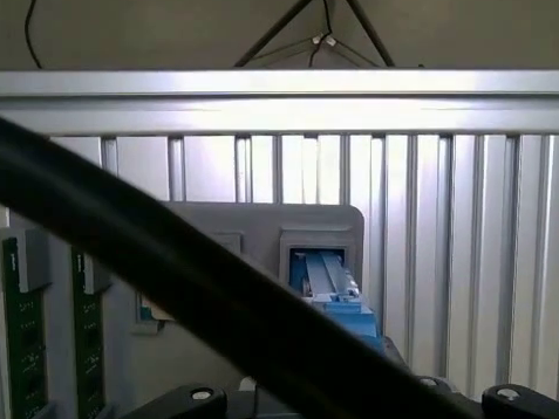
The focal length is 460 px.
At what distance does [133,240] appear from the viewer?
0.201 feet

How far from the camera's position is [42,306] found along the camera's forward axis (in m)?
0.277

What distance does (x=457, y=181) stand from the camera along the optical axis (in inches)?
10.77

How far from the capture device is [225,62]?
1096 millimetres

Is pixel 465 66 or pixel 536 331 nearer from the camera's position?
pixel 536 331

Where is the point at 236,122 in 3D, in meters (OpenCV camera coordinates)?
(-0.025, -0.051, 0.276)

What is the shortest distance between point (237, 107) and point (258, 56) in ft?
2.642

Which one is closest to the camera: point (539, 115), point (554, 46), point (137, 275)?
point (137, 275)

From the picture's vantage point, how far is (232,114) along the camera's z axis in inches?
10.90

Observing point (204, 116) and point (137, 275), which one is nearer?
point (137, 275)

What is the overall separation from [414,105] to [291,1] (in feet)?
3.002

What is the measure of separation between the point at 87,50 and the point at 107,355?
1009 mm

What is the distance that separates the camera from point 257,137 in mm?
277

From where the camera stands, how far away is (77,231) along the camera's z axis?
0.202 feet

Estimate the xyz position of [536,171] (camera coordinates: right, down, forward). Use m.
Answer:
(0.156, -0.023, 0.272)

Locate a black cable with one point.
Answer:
[166, 279]

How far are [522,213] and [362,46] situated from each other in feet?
2.711

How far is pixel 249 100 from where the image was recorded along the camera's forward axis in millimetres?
277
